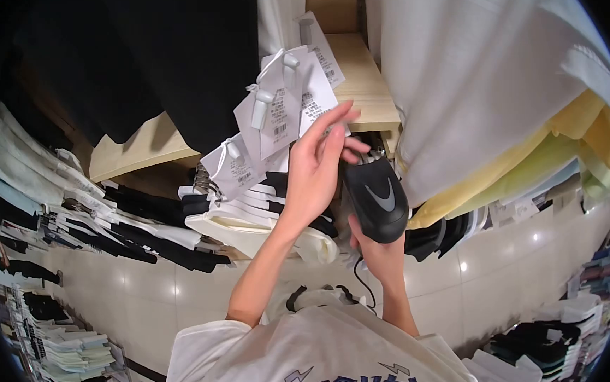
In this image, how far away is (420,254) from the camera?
77.4cm

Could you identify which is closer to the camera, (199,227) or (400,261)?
(400,261)

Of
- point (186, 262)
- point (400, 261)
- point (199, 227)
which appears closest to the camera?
point (400, 261)

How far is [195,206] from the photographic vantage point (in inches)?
23.15

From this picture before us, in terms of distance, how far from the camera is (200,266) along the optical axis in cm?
93.5

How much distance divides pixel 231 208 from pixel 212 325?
0.909 ft

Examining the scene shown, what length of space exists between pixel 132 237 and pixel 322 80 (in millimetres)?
925

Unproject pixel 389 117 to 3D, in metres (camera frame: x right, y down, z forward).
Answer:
(0.133, -0.117, 0.312)

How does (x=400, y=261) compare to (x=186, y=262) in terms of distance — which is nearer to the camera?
(x=400, y=261)

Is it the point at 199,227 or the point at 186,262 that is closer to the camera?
the point at 199,227

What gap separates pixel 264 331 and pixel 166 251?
0.640 meters

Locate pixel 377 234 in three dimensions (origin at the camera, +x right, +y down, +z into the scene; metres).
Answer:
(0.087, 0.051, 0.245)

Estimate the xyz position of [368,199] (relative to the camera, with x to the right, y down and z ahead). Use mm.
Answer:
(72, 9, 239)

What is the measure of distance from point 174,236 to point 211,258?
1.082ft

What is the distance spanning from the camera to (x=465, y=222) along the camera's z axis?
0.599 m

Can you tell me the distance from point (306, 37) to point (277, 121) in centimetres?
14.5

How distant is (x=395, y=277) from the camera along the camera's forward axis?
274 mm

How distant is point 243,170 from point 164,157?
0.171 metres

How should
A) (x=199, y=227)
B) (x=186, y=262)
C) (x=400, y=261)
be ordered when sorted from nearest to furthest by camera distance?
(x=400, y=261) < (x=199, y=227) < (x=186, y=262)

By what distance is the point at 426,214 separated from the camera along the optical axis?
258mm

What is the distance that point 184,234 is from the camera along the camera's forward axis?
2.548 feet

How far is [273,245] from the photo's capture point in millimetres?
279

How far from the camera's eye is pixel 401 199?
238 mm
